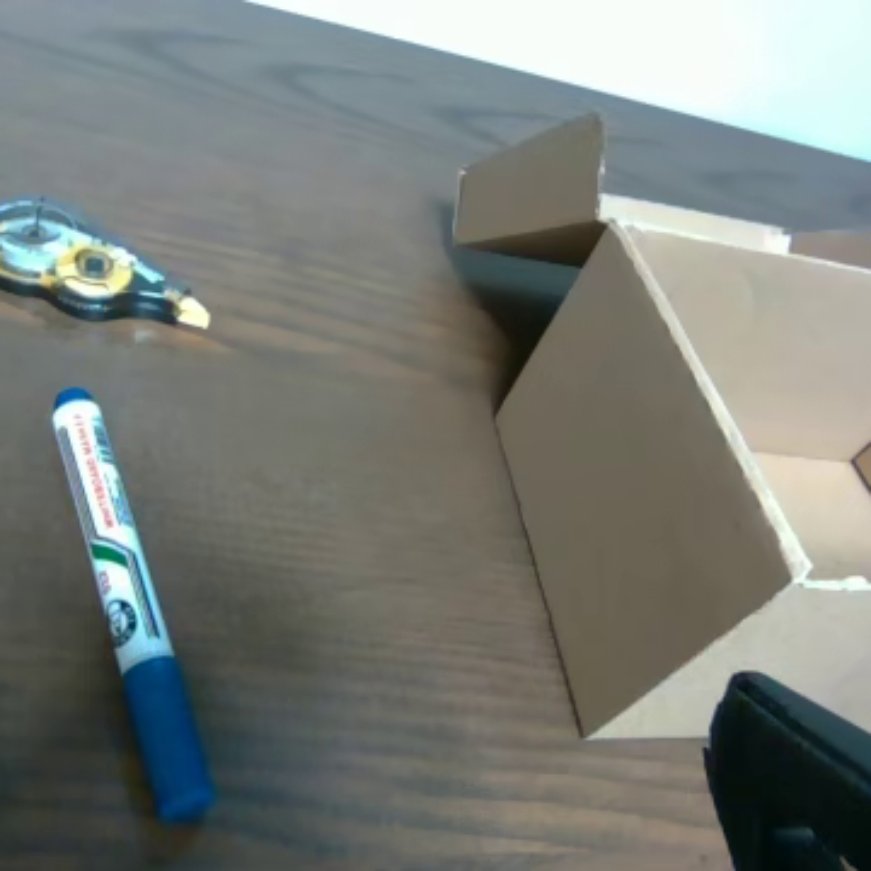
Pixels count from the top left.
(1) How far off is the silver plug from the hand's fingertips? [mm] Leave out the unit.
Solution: Can't see any silver plug.
